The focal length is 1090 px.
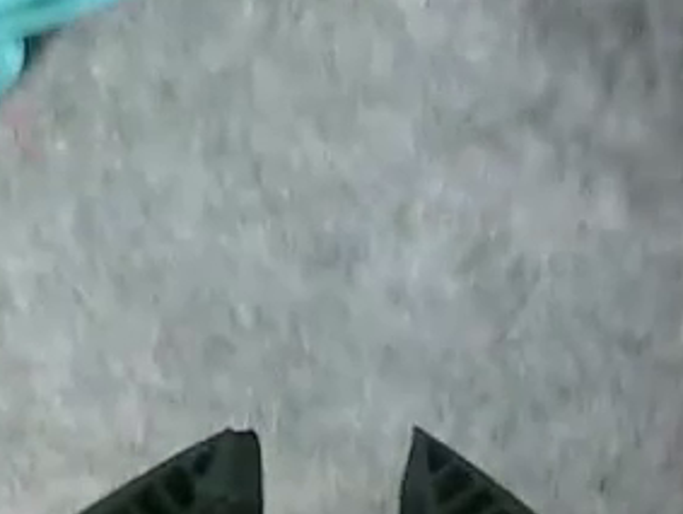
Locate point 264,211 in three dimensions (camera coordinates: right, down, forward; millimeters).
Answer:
(-16, -9, 219)

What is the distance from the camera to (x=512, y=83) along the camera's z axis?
214mm

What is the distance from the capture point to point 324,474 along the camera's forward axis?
9.04 inches

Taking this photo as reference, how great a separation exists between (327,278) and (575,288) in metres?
0.05

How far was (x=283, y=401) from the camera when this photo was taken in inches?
8.91

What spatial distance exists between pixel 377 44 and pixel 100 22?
0.176 ft

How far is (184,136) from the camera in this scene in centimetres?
21.6

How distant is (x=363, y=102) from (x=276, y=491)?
0.275 ft

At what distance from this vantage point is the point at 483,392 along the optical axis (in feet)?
0.74

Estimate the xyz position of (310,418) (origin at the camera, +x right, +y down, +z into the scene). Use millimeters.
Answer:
(-7, 34, 227)

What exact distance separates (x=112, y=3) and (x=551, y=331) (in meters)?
0.11

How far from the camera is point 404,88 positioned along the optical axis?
21.4 centimetres

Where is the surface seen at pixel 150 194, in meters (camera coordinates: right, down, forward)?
(-0.038, -0.013, 0.218)

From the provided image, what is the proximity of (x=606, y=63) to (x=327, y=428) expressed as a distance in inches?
3.65

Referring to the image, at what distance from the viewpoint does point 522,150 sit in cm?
21.6

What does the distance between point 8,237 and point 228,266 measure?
4.5 cm

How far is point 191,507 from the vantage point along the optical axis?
0.379ft

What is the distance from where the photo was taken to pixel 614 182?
0.22 metres
